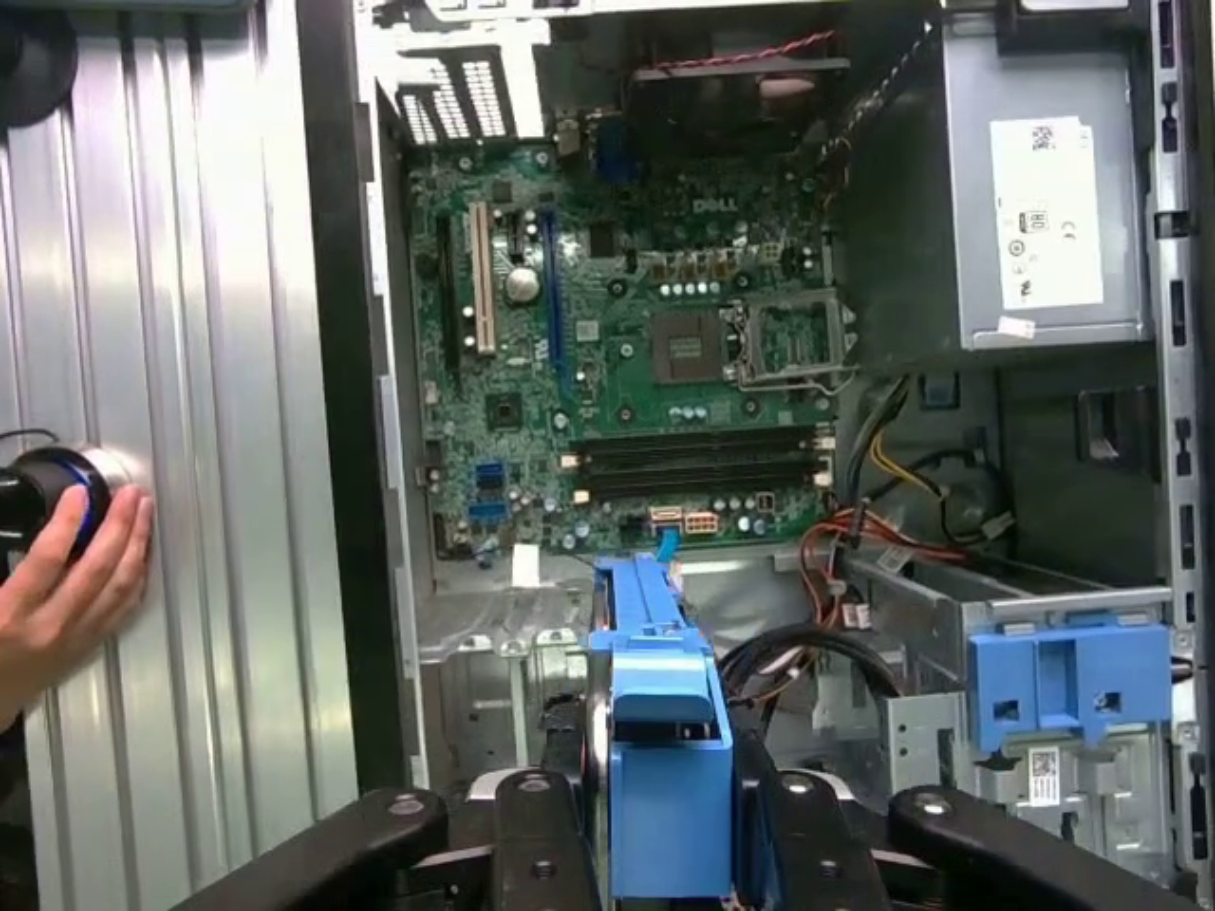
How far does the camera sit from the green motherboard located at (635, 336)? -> About 44.5 centimetres.
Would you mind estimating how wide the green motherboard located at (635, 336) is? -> About 24.7 centimetres.
